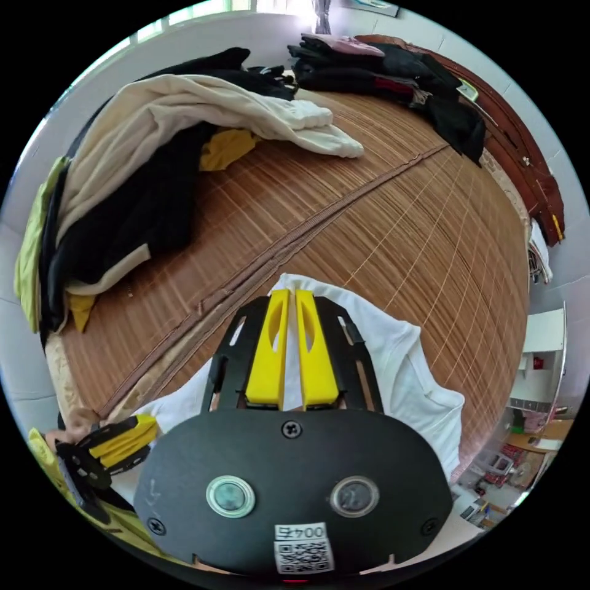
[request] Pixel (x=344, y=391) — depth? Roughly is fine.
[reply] 6 centimetres from the camera.
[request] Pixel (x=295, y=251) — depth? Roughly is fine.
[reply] Approximately 20 centimetres.
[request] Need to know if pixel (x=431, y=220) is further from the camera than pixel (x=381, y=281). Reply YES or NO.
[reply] YES
